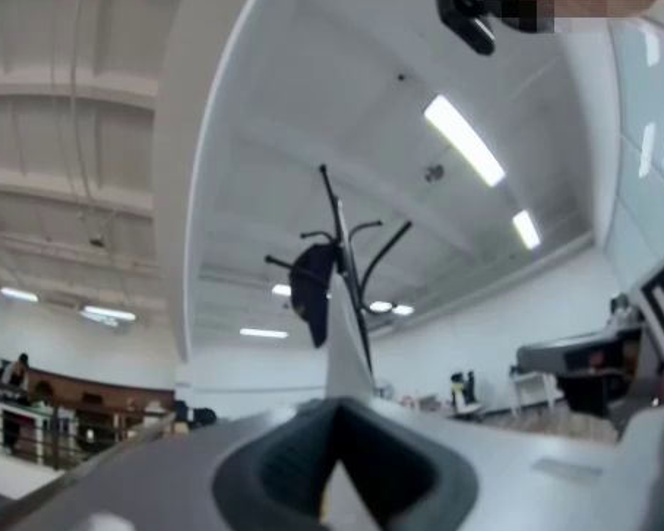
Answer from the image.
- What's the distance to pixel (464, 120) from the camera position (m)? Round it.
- ~1.4 m
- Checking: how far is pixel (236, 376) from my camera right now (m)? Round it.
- ~5.0 m
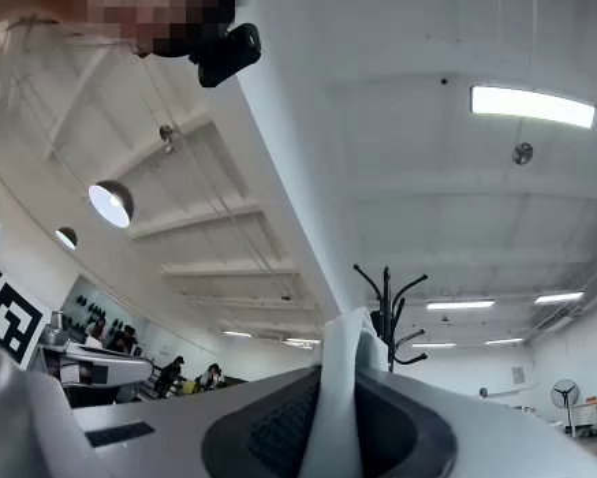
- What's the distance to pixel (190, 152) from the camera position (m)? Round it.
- ~2.3 m
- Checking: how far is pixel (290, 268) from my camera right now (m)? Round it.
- ~4.1 m
